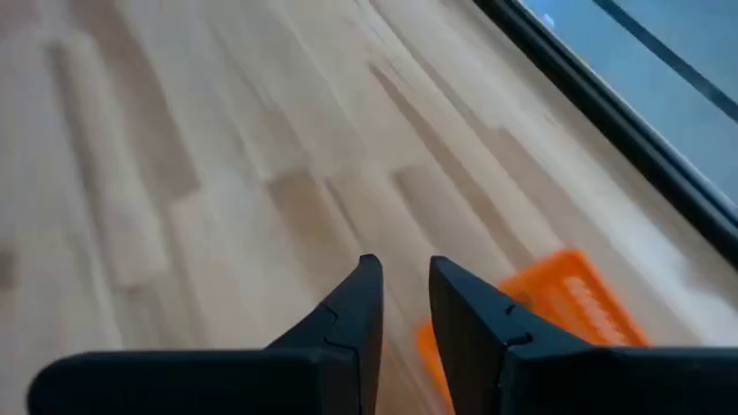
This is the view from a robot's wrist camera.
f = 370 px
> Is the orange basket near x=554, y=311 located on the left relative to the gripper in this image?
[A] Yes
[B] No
[B] No
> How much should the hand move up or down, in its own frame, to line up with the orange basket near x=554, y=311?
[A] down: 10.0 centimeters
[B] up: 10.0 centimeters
[A] down: 10.0 centimeters
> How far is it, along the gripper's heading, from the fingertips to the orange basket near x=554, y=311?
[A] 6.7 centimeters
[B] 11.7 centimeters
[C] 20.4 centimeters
[B] 11.7 centimeters
